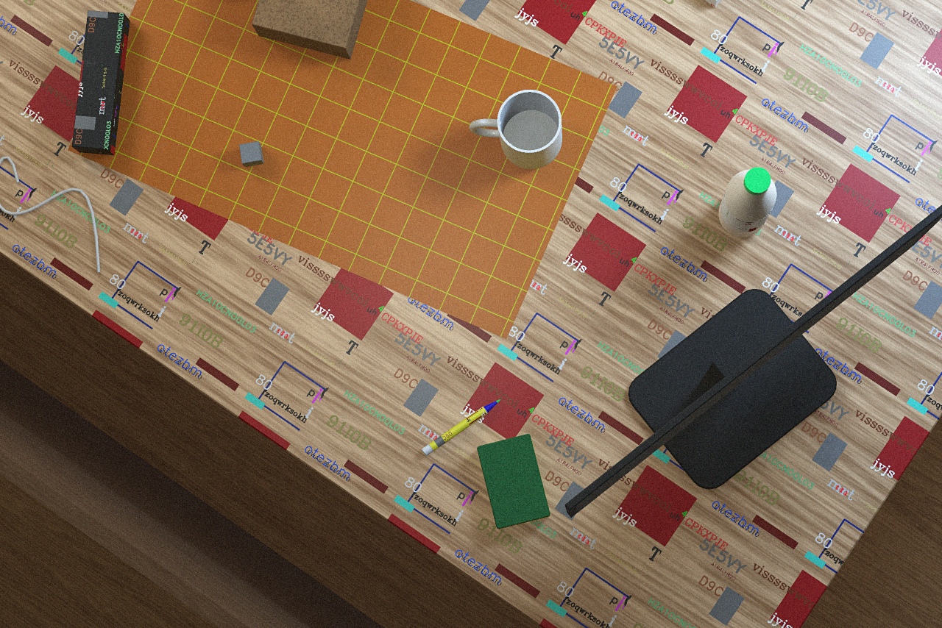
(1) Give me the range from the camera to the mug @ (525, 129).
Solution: 2.66 metres
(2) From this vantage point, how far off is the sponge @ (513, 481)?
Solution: 2.59 metres
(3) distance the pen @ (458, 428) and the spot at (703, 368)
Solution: 0.31 metres
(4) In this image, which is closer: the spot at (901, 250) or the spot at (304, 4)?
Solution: the spot at (901, 250)
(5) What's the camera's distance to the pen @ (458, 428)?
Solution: 2.62 metres
